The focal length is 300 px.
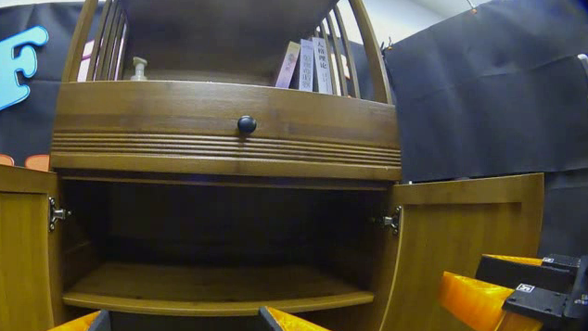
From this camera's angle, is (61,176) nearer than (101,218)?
Yes

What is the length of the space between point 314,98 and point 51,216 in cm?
39.6

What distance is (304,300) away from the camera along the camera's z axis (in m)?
0.411

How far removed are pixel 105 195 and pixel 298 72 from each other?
0.537 m

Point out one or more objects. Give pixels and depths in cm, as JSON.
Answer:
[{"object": "cabinet", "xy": [223, 125], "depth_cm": 36.0}]

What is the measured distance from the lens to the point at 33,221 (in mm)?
240

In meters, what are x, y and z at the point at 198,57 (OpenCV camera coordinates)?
(-0.247, -0.348, 0.754)

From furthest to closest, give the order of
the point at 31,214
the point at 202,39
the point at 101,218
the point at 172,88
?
the point at 202,39, the point at 101,218, the point at 172,88, the point at 31,214

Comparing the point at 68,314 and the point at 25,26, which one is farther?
the point at 25,26

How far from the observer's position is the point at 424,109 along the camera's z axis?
1.063 meters

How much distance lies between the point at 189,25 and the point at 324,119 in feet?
1.697

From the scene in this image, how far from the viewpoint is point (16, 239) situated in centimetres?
20.2

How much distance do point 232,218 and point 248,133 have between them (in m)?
0.377

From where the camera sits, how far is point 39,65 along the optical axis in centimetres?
58.3

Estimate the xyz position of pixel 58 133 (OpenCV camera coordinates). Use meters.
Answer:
(-0.293, -0.053, 0.289)

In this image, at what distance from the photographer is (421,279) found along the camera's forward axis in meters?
0.331

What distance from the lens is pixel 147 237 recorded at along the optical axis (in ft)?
1.919

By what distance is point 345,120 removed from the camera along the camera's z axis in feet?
1.347
